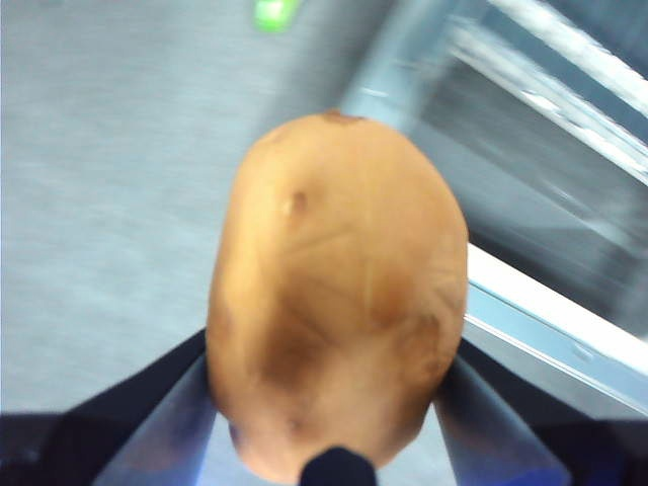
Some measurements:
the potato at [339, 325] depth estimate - 0.087 m
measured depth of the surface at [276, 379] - 0.090 m
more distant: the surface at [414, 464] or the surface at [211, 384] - the surface at [414, 464]
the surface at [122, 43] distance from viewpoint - 0.254 m
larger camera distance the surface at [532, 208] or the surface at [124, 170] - the surface at [532, 208]
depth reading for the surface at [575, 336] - 0.336 m
